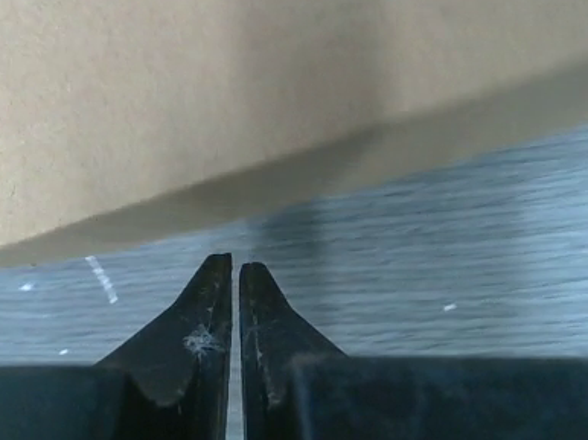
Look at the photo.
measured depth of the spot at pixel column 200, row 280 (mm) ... 126
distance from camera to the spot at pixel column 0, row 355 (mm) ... 185
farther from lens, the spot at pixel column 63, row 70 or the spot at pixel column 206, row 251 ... spot at pixel column 206, row 251
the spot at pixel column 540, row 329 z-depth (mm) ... 151
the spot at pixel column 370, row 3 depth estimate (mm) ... 86
